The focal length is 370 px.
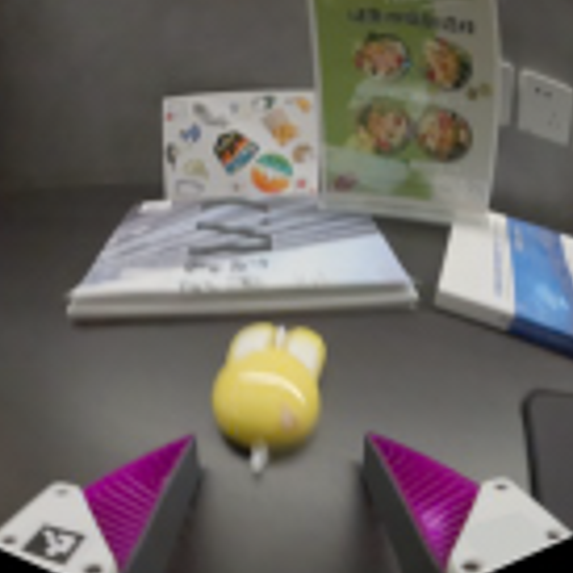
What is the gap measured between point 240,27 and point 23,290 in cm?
42.6

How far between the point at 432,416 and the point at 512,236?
0.925ft

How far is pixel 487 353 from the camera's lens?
0.258 meters

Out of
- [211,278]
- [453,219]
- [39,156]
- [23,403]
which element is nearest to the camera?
[23,403]

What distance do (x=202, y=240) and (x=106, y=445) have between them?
0.235 m

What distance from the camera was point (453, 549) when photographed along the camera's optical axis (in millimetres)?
66

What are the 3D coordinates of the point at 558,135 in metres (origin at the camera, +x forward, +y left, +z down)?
(0.364, -0.380, -0.213)

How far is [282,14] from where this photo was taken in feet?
1.252

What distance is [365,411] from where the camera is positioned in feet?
0.717

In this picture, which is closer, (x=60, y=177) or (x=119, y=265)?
(x=119, y=265)

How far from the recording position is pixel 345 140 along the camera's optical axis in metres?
0.396

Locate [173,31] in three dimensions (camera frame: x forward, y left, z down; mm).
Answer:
(412, 157, -370)

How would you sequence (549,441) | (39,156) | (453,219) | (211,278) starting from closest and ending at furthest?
(549,441) → (211,278) → (453,219) → (39,156)

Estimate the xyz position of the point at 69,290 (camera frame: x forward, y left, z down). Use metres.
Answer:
(0.318, 0.215, 0.002)

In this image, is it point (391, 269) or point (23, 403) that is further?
point (391, 269)

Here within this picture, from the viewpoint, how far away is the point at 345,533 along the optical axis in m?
0.153

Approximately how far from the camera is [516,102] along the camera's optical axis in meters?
0.363

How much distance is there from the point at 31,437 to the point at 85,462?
0.050 meters

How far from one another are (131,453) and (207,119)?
412mm

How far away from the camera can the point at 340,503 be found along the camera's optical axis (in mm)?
167

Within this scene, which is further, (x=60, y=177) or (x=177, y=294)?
(x=60, y=177)

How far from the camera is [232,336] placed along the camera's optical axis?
10.78 inches

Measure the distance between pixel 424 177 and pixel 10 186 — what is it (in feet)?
2.637
